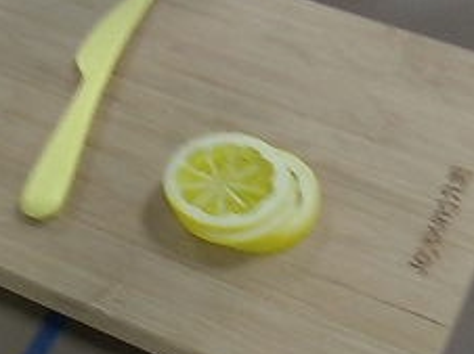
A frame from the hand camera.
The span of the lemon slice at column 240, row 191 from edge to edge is 74 millimetres.
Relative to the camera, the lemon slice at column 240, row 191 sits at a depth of 455 millimetres.
